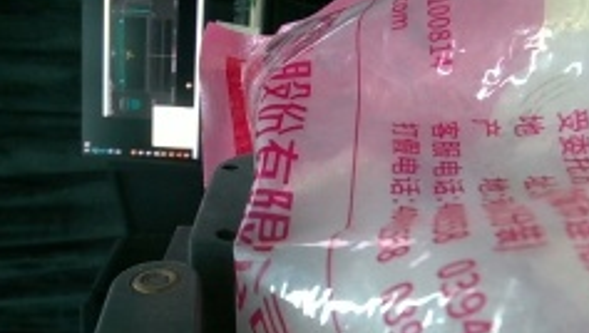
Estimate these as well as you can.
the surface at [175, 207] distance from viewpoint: 197 centimetres
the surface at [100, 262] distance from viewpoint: 226 centimetres
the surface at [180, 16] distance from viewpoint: 180 centimetres
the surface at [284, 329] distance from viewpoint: 8 centimetres
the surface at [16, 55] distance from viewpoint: 211 centimetres
